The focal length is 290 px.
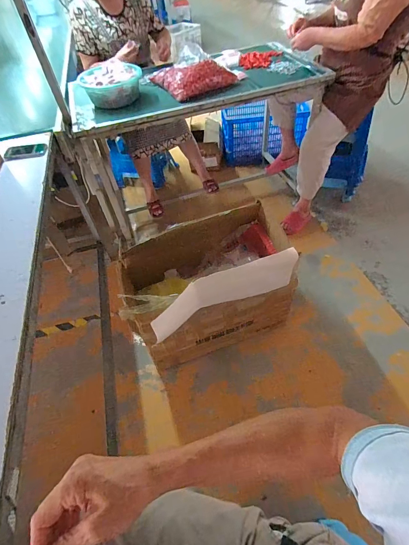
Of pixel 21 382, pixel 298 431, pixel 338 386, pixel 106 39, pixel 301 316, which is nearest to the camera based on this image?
pixel 298 431

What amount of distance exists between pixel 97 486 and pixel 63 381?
1102 millimetres

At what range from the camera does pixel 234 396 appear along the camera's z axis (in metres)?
1.280

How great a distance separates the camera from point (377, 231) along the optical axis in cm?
180.8

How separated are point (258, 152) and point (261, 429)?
2290 millimetres

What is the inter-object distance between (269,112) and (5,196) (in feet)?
5.673

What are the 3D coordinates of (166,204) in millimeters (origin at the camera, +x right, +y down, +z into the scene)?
(-274, -492, 2120)

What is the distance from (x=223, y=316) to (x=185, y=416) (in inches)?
18.53

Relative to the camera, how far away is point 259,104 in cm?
209.2

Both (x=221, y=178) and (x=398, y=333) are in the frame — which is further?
(x=221, y=178)

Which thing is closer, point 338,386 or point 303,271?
point 338,386

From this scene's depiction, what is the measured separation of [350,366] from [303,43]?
155.9 centimetres

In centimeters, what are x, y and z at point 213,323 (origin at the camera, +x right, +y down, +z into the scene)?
(3.5, 19.9, 113.5)

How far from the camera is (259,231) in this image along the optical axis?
129.9 centimetres

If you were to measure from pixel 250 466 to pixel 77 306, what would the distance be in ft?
5.169

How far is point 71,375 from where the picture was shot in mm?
1294

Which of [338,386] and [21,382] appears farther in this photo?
[338,386]

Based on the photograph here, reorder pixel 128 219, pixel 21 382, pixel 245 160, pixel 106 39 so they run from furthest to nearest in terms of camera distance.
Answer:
pixel 245 160, pixel 128 219, pixel 106 39, pixel 21 382

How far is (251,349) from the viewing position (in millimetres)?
1335

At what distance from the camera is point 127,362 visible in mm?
1318

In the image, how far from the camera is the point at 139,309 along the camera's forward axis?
917 mm

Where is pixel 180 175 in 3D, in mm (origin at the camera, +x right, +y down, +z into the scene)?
(-201, -809, 2461)

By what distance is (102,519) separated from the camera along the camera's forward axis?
11.07 inches
